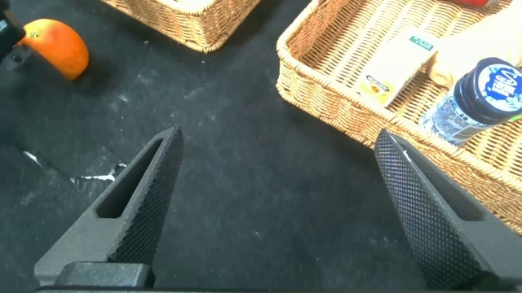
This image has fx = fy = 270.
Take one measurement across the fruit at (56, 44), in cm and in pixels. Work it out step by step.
Real size ≈ 4.9 cm
Endpoints: (46, 58), (70, 27)
Apparent size = sqrt((70 - 46)^2 + (58 - 27)^2) = 39 px
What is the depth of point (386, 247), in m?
0.25
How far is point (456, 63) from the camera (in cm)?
27.4
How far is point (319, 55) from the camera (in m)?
0.33
